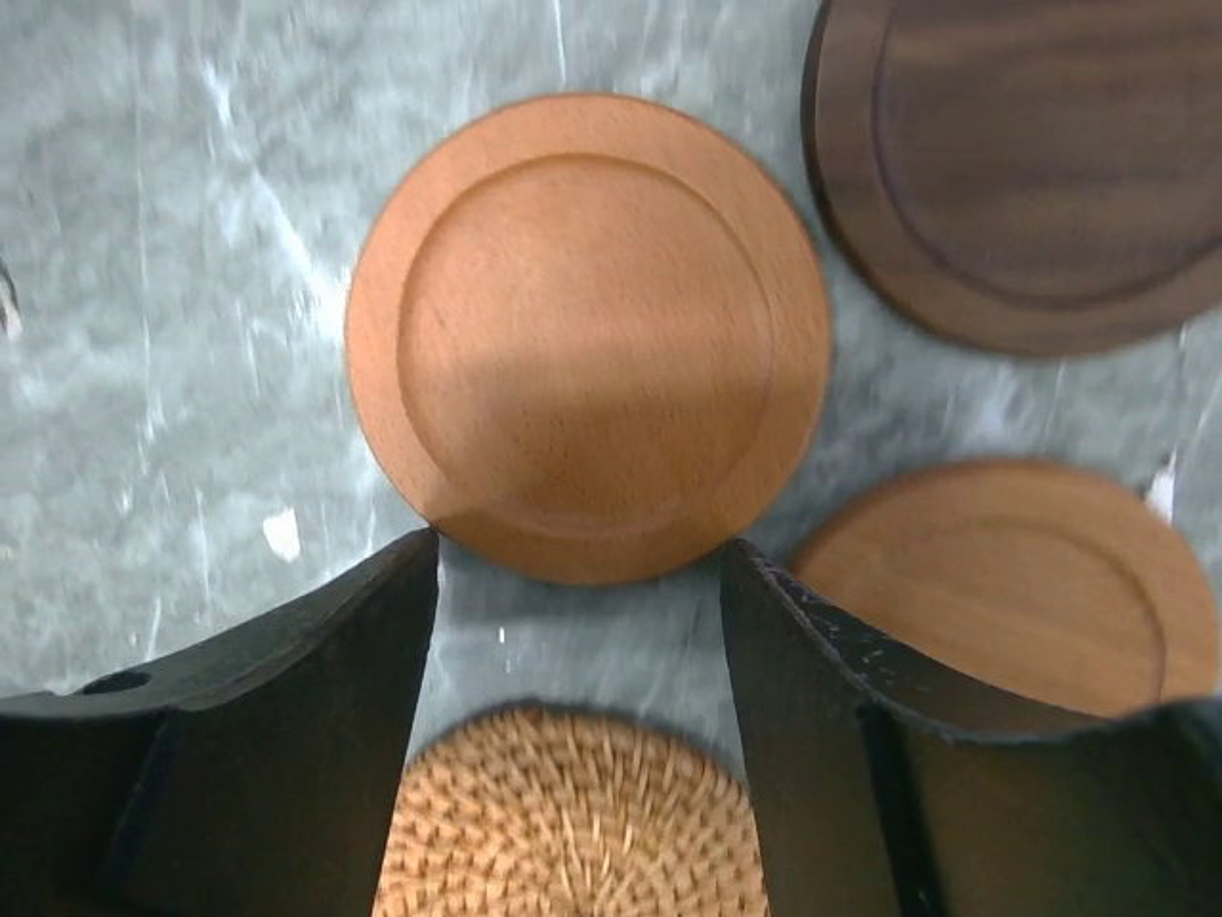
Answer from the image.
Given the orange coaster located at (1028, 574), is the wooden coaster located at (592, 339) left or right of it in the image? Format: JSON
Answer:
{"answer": "left"}
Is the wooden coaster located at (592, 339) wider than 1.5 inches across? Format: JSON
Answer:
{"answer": true}
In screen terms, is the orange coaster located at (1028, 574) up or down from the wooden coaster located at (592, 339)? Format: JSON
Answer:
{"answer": "down"}
